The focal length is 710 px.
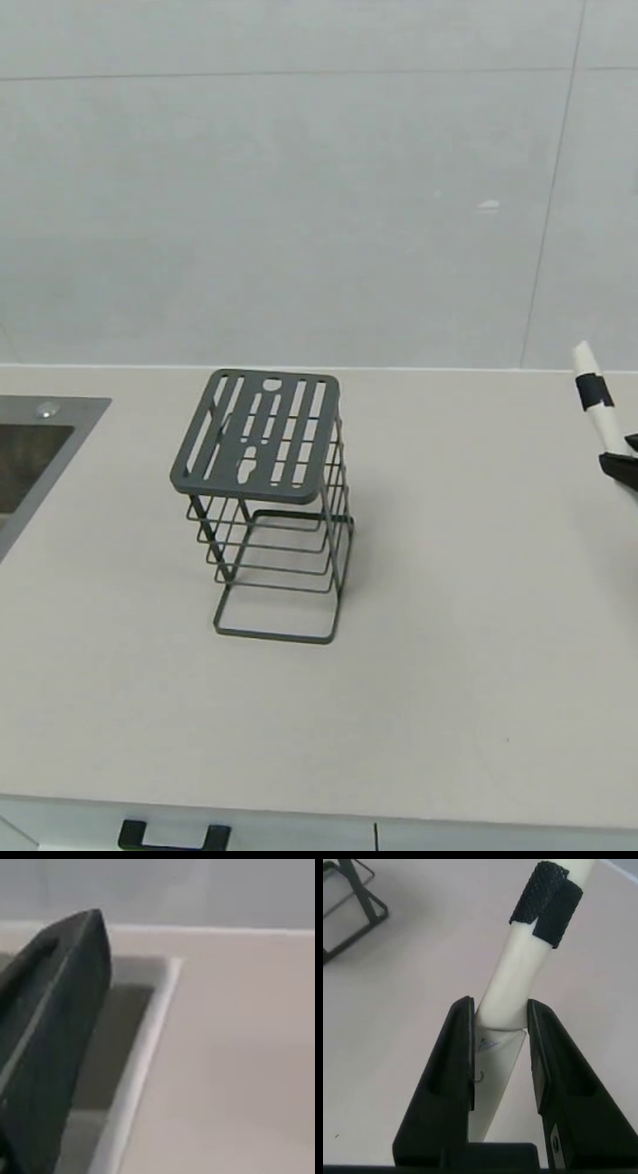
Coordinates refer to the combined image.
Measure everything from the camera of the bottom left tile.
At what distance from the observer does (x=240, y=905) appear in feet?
2.949

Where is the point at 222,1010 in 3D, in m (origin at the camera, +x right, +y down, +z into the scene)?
(0.069, -0.006, 0.737)

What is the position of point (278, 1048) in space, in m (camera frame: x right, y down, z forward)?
(0.117, 0.032, 0.673)

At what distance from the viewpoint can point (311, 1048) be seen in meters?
0.670

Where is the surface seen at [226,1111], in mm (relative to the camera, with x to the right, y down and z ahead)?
(60, 80, 600)

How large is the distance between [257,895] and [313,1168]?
1.448 ft

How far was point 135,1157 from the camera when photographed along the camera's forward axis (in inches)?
22.10

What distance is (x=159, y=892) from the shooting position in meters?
0.906

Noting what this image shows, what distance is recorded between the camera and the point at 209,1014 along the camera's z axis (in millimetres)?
730

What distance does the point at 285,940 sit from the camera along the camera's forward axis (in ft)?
2.833

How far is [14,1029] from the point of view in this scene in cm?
10.4

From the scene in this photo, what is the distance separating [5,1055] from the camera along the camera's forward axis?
0.099 m

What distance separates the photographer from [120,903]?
0.923 metres
